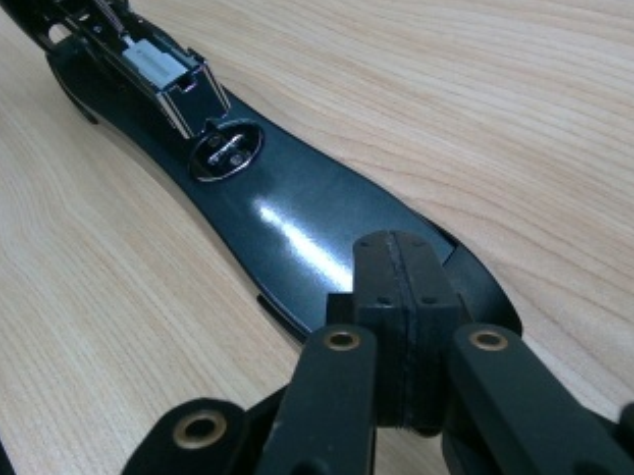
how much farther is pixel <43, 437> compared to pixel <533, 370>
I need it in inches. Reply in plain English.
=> Just about 3.0 inches.
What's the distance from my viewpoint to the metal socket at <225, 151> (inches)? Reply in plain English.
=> 6.0 inches.
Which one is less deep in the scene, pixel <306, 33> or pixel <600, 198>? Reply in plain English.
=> The nearer one is pixel <600, 198>.
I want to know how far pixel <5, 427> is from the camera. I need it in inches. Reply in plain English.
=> About 5.5 inches from the camera.
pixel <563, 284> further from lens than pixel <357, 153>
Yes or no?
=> No
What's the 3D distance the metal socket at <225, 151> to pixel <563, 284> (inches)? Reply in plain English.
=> Close to 4.5 inches.
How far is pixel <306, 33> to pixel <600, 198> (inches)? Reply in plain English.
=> It's about 5.8 inches.
